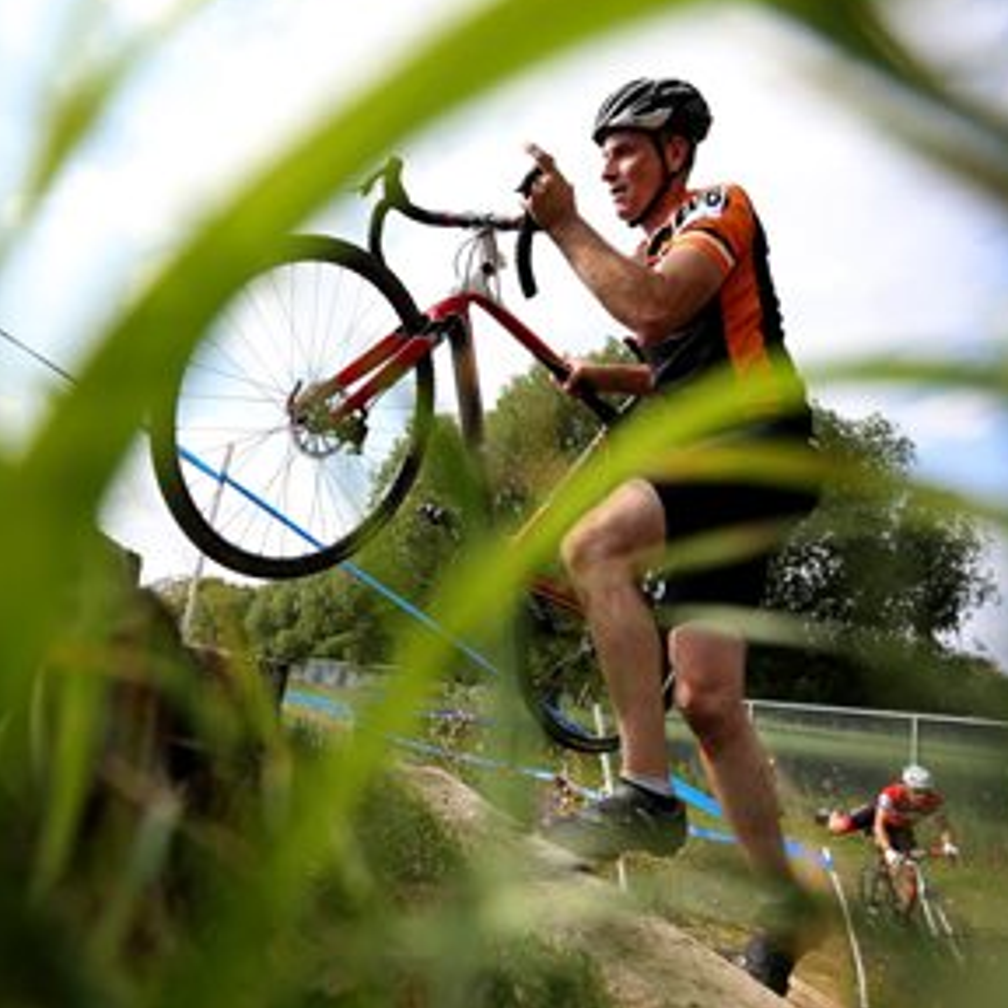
> depth of the black and orange jersey seen at x=733, y=302
Report lengths in metres. Digits only.
2.64
